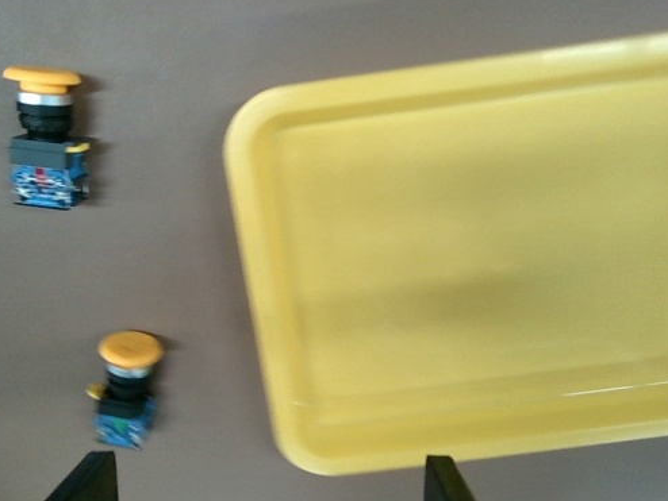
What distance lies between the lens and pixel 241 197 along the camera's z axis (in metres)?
0.307

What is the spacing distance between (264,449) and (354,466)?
0.236 ft

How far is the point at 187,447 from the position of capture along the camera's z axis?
15.26 inches

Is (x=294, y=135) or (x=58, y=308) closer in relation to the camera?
(x=294, y=135)

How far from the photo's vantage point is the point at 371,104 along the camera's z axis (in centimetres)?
30.7

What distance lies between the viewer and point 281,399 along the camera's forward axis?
346 millimetres

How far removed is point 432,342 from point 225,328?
14.6 centimetres

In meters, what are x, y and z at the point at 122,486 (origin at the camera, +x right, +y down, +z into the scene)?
(-0.167, 0.187, 0.395)

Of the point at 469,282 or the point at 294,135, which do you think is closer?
the point at 294,135

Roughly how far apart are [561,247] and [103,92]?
1.015 ft

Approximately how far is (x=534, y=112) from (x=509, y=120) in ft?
0.053

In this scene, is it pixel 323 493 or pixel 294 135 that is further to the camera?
pixel 323 493

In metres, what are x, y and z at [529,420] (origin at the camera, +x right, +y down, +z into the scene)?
(0.142, 0.124, 0.379)

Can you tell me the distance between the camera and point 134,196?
33.3 centimetres

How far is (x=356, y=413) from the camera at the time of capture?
0.386 meters

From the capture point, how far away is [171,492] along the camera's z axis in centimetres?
39.9

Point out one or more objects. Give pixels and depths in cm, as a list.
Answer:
- yellow tray (248, 222): 31.1 cm

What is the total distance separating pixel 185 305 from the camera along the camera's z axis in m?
0.355
